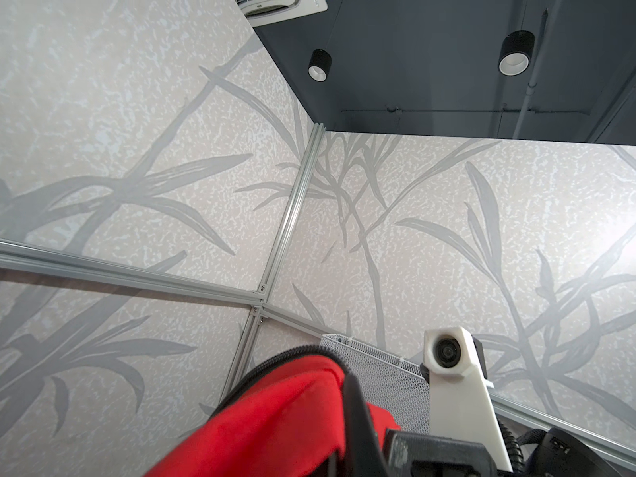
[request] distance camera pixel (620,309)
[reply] 19 in
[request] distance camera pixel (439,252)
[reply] 26 in
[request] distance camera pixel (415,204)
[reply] 28 in
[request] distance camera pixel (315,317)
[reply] 29 in
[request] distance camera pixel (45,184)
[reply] 16 in
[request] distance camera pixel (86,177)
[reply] 18 in
